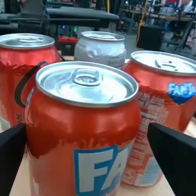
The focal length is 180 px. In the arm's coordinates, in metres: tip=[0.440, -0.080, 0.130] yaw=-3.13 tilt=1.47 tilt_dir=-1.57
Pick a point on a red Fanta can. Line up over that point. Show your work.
Red Fanta can: at (85, 125)
Where the gripper would land: (91, 128)
Offset right in the image ~ -0.005 m
Offset up in the image ~ -0.014 m
Image right, in the arm's axes = (cos(yaw), sin(yaw)) = (cos(-3.13), sin(-3.13)) = (-1.000, -0.012)
Image up, in the arm's axes = (-sin(yaw), cos(yaw)) = (0.012, -1.000)
Move = offset right * image right + offset up * image up = -0.005 * (-1.000, -0.012) + (-0.014) * (0.012, -1.000) = (0.005, 0.014) m
New position = tip + move = (0.440, -0.080) + (0.005, 0.014) = (0.445, -0.066) m
Length of the move = sqrt(0.005**2 + 0.014**2) = 0.015 m
Lined up before moving (within 0.02 m)? 0.015 < 0.02, so yes
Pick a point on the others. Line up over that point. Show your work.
Others: at (22, 82)
Where the gripper would land: (91, 128)
Offset right in the image ~ -0.056 m
Offset up in the image ~ 0.056 m
Image right, in the arm's axes = (cos(yaw), sin(yaw)) = (cos(-3.13), sin(-3.13)) = (-1.000, -0.012)
Image up, in the arm's axes = (-sin(yaw), cos(yaw)) = (0.012, -1.000)
Move = offset right * image right + offset up * image up = -0.056 * (-1.000, -0.012) + 0.056 * (0.012, -1.000) = (0.057, -0.055) m
New position = tip + move = (0.440, -0.080) + (0.057, -0.055) = (0.497, -0.135) m
Length of the move = sqrt(0.057**2 + (-0.055)**2) = 0.079 m
Lined up before moving (within 0.02 m)? 0.079 >= 0.02, so no
